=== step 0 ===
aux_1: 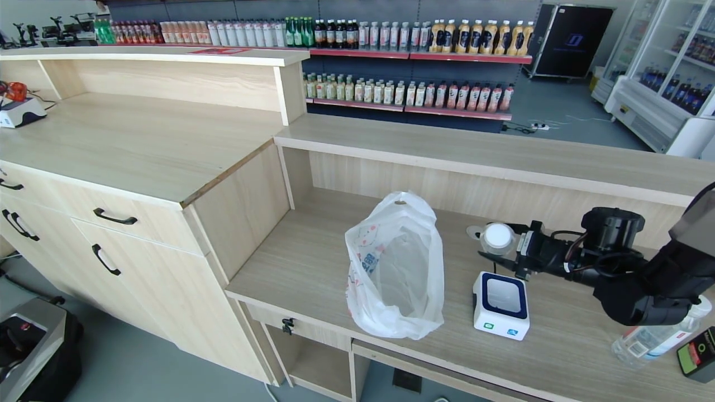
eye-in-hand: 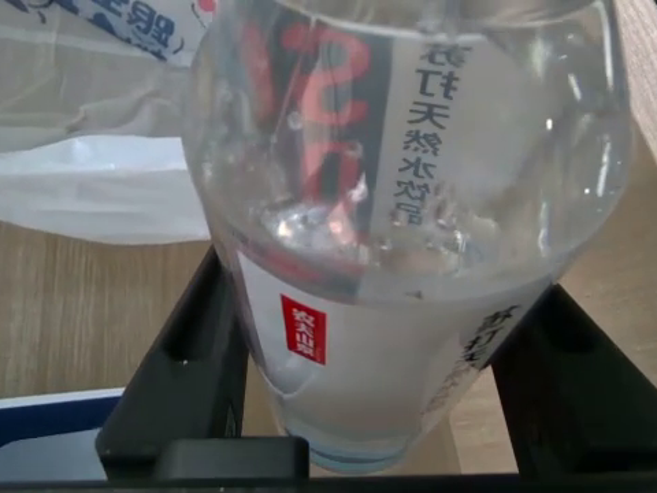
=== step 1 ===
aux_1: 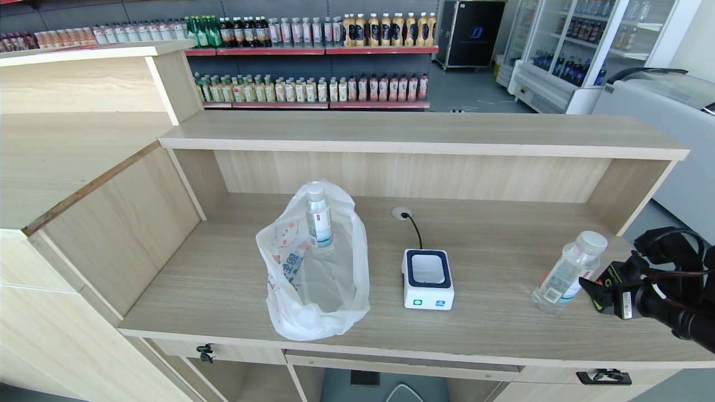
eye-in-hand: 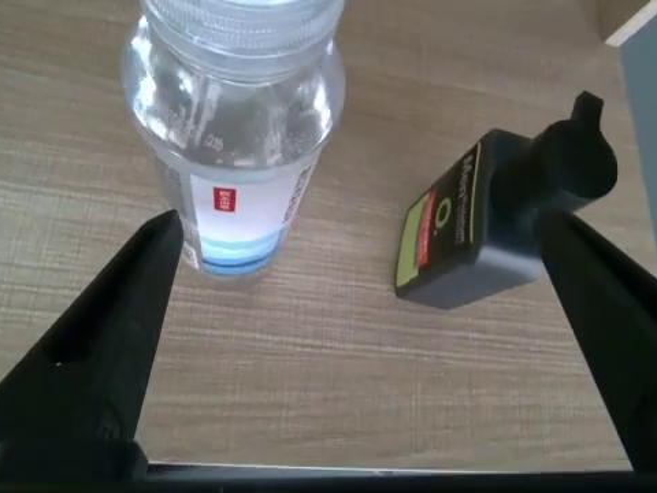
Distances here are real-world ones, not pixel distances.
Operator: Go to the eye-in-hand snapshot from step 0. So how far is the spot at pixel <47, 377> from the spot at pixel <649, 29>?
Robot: About 32.2cm.
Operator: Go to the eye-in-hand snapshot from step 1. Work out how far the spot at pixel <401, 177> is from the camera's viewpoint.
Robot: About 30.1cm.
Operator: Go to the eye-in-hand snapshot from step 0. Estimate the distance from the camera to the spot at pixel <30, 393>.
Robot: About 20.5cm.
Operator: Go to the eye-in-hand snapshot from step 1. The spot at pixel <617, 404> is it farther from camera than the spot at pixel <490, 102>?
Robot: Nope.
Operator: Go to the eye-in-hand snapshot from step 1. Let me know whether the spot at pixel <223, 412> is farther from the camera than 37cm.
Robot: Nope.
